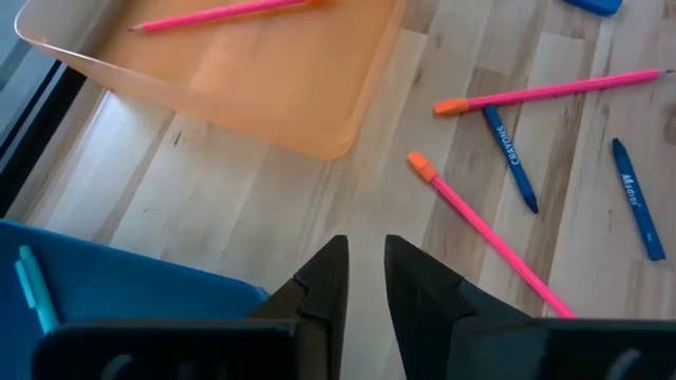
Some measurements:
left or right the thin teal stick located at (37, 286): Left.
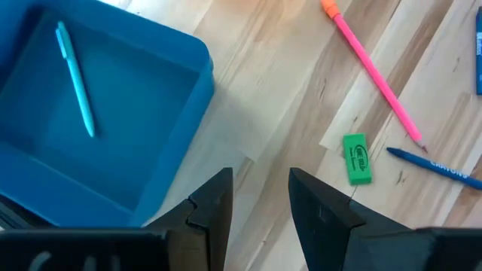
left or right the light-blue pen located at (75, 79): Left.
